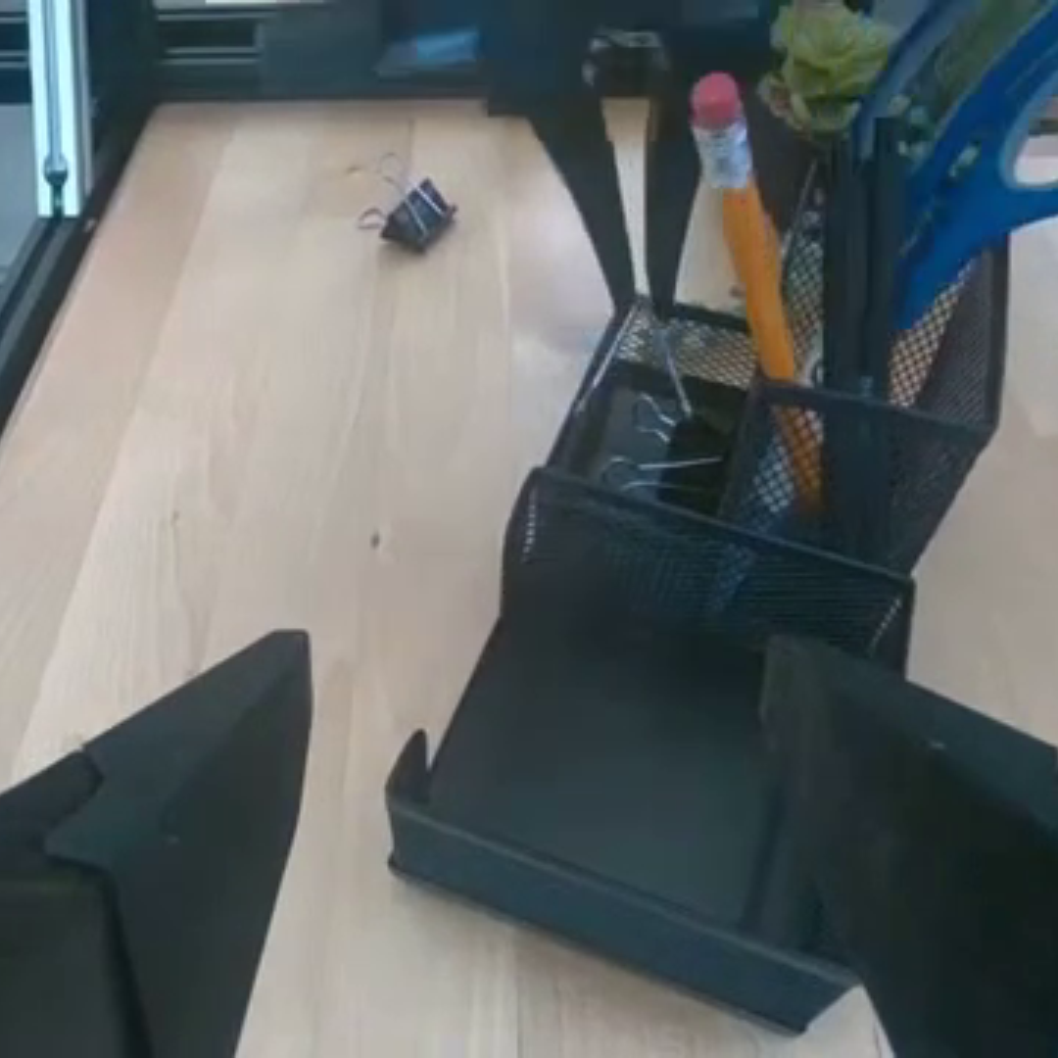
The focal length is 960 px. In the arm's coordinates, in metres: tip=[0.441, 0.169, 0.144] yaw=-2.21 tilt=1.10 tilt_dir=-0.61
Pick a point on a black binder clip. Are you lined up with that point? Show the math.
Black binder clip: at (421, 216)
Where the gripper would land, going straight down: (538, 1046)
Offset right in the picture ≈ -0.034 m
Offset up in the picture ≈ 0.325 m
Picture right, in the arm's axes = (cos(yaw), sin(yaw)) = (cos(-2.21), sin(-2.21)) = (-0.597, -0.803)
Picture up, in the arm's axes = (-sin(yaw), cos(yaw)) = (0.803, -0.597)
Move = offset right * picture right + offset up * picture up = -0.034 * (-0.597, -0.803) + 0.325 * (0.803, -0.597) = (0.281, -0.167) m
Goal = tip + move = (0.441, 0.169) + (0.281, -0.167) = (0.722, 0.002) m
Length of the move = sqrt(0.281^2 + (-0.167)^2) = 0.327 m
Lined up (within 0.02 m)? 0.327 >= 0.02, so no
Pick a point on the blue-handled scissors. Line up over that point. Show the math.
Blue-handled scissors: at (971, 201)
Where the gripper would land, going straight down: (538, 1046)
Offset right in the picture ≈ 0.108 m
Offset up in the picture ≈ 0.146 m
Picture right, in the arm's axes = (cos(yaw), sin(yaw)) = (cos(-2.21), sin(-2.21)) = (-0.597, -0.803)
Picture up, in the arm's axes = (-sin(yaw), cos(yaw)) = (0.803, -0.597)
Move = offset right * picture right + offset up * picture up = 0.108 * (-0.597, -0.803) + 0.146 * (0.803, -0.597) = (0.053, -0.174) m
Goal = tip + move = (0.441, 0.169) + (0.053, -0.174) = (0.494, -0.005) m
Length of the move = sqrt(0.053^2 + (-0.174)^2) = 0.182 m
Lined up before the move (within 0.02 m)? 0.182 >= 0.02, so no
